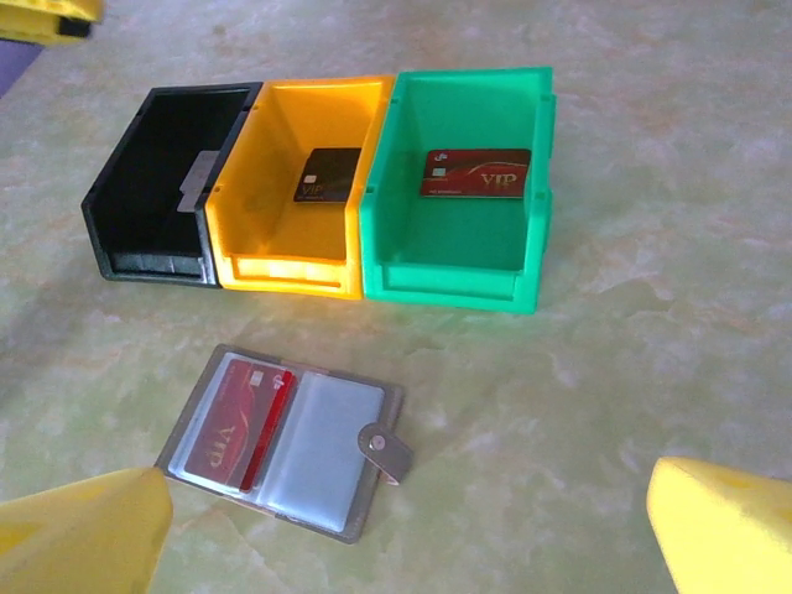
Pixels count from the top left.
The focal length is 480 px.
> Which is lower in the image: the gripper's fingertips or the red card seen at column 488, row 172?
the gripper's fingertips
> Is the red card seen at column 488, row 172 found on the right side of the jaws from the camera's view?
yes
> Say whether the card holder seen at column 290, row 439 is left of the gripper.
yes
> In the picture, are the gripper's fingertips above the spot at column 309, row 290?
no
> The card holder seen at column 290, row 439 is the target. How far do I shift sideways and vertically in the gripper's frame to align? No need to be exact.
77 millimeters left and 156 millimeters down
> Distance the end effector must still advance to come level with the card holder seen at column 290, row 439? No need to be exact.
around 191 millimeters
